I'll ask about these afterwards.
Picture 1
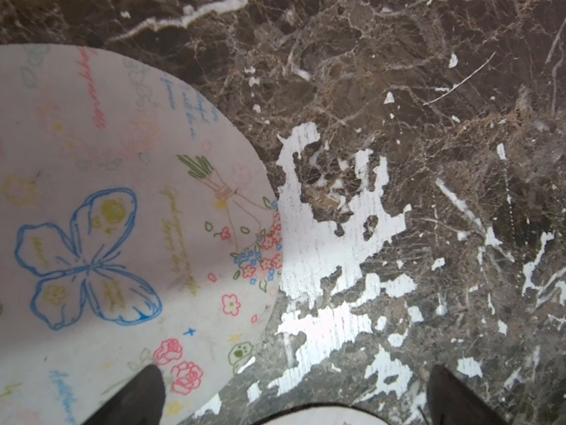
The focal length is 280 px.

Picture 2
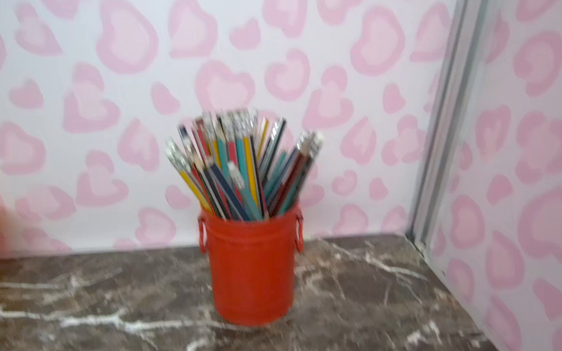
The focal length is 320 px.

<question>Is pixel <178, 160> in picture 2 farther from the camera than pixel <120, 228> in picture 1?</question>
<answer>Yes.</answer>
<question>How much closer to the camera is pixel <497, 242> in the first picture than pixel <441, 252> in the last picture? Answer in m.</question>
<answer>0.292</answer>
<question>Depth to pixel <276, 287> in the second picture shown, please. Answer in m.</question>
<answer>0.312</answer>
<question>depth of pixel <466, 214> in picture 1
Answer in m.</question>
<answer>0.187</answer>
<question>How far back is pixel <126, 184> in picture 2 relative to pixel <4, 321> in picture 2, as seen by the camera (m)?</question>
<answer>0.129</answer>
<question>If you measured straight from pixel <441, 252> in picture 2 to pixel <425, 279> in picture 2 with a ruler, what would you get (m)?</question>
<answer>0.121</answer>
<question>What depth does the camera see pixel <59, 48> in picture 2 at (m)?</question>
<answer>0.386</answer>
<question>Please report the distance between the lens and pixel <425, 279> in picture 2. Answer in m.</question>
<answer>0.390</answer>
